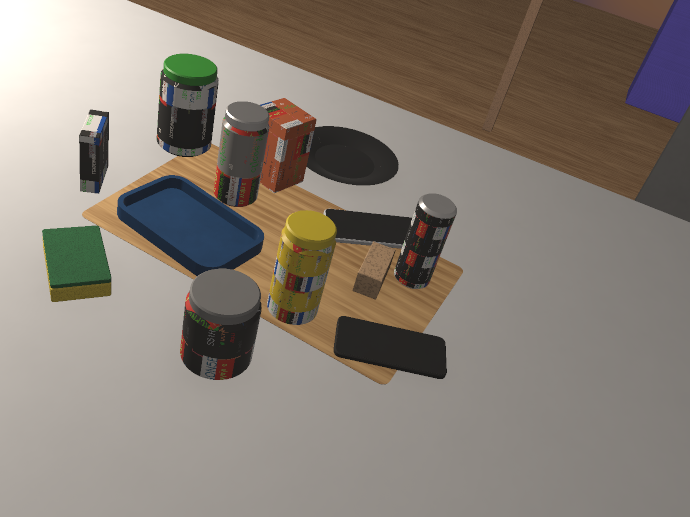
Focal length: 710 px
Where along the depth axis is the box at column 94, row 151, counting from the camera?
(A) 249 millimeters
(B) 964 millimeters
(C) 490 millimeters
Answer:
B
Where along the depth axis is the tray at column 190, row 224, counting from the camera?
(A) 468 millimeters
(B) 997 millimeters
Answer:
B
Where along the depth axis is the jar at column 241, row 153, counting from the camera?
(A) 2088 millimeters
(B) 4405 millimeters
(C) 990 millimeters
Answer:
C
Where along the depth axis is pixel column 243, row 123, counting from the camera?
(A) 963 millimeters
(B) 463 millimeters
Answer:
A
